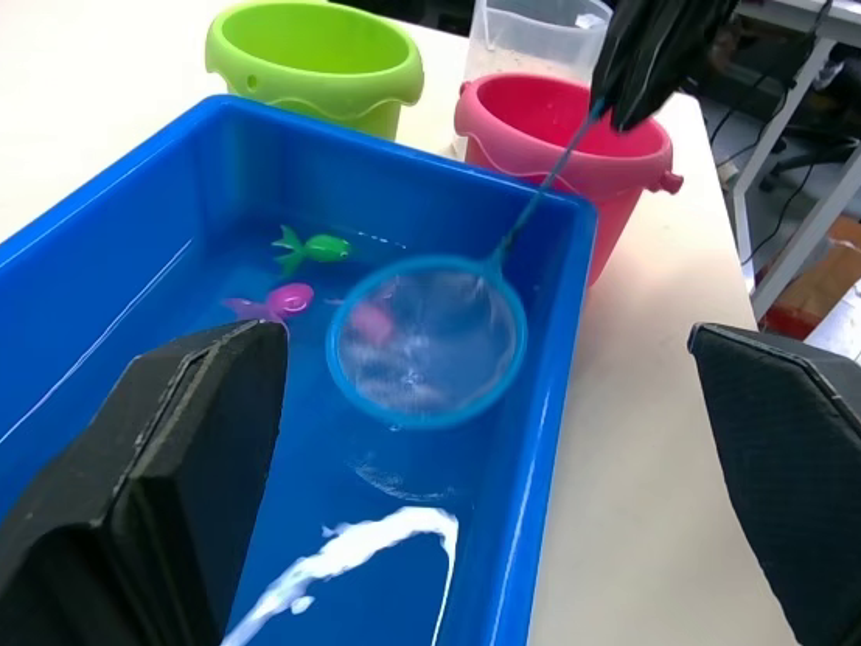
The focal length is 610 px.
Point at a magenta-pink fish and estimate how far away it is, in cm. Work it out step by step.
Pixel: (291, 298)
Endpoints: (238, 314), (312, 296)
Size in the image = √((312 - 238)² + (314 - 296)²) = 76 px
Actual size ≈ 3.2 cm
Depth = focal length × actual size / size in the image = 610 × 3.2 / 76 = 25.7 cm
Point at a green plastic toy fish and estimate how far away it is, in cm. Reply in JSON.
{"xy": [322, 247], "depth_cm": 29.2}
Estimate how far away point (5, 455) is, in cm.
18.3
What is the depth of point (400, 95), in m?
0.300
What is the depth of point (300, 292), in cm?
27.1
